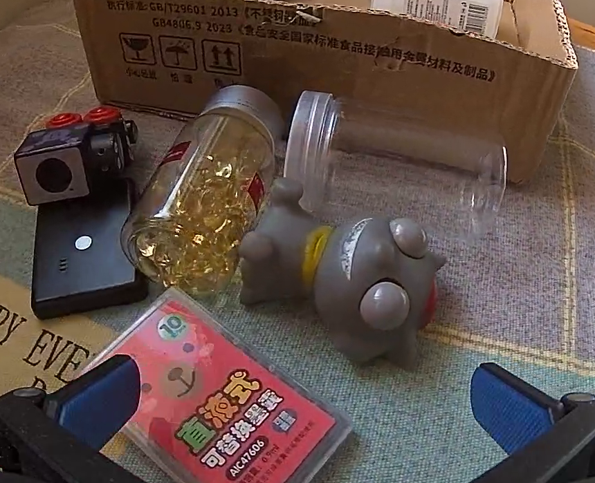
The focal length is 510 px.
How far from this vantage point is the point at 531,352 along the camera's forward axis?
19.4cm

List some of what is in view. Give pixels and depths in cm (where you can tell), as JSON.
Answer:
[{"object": "open cardboard box", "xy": [325, 61], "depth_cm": 22.7}, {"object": "clear jar", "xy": [394, 164]}, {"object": "red card pack", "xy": [221, 406], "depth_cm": 16.8}]

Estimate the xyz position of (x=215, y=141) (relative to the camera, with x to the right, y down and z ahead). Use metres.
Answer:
(-0.034, -0.041, 0.207)

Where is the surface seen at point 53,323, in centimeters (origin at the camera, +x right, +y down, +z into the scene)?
(-10.2, 3.4, 19.6)

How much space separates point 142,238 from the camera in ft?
0.613

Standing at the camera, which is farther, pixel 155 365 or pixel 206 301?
pixel 206 301

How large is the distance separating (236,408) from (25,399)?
0.093m

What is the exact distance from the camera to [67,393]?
0.321 feet

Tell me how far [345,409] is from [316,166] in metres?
0.094

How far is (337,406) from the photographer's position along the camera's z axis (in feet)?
0.588

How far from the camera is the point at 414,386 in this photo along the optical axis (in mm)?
185

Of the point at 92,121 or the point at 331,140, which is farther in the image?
the point at 92,121

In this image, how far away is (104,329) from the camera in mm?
196

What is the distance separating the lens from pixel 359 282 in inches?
6.64

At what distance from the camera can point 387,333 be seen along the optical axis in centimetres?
17.4

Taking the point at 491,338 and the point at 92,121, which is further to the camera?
the point at 92,121

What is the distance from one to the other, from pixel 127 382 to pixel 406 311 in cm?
9.3

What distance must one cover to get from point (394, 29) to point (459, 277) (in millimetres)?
111
